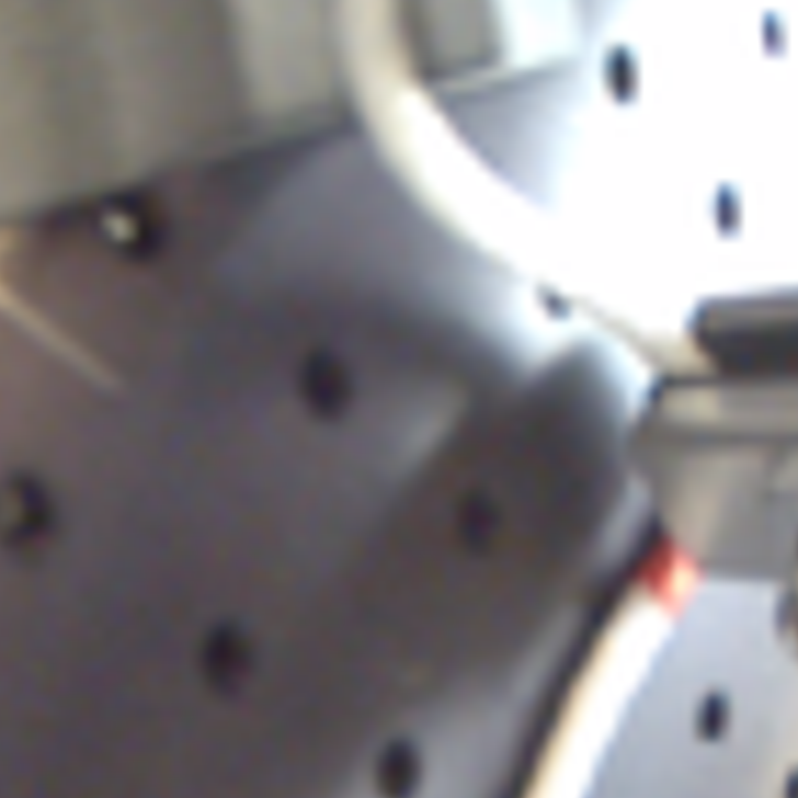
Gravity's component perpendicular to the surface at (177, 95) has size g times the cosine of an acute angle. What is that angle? About 88 degrees
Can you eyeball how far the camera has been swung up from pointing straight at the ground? About 35 degrees
